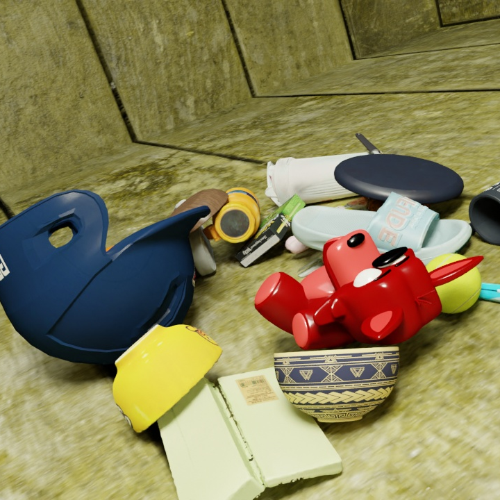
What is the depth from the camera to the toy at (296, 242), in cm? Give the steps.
Edges: (294, 254), (328, 238)
Real size parallel to the image plane ≈ 5.6 cm
Size in pixels = √((328 - 294)² + (254 - 238)²) = 38 px
Focal length ≈ 640 px
Distance = focal length · real size / size in pixels = 640 · 5.6 / 38 = 94.3 cm
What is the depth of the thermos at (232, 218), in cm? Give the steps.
Edges: (204, 228), (258, 228)
Real size parallel to the image plane ≈ 9.1 cm
Size in pixels = 258 - 204 = 54 px
Distance = focal length · real size / size in pixels = 640 · 9.1 / 54 = 107.9 cm
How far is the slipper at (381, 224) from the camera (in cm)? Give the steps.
Edges: (294, 215), (470, 238)
Real size parallel to the image plane ≈ 23.7 cm
Size in pixels = √((470 - 294)² + (238 - 215)²) = 177 px
Distance = focal length · real size / size in pixels = 640 · 23.7 / 177 = 85.7 cm
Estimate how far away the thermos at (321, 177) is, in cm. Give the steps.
Edges: (278, 159), (368, 153)
Real size parallel to the image plane ≈ 16.5 cm
Size in pixels = √((368 - 278)² + (159 - 153)²) = 90 px
Distance = focal length · real size / size in pixels = 640 · 16.5 / 90 = 117.3 cm
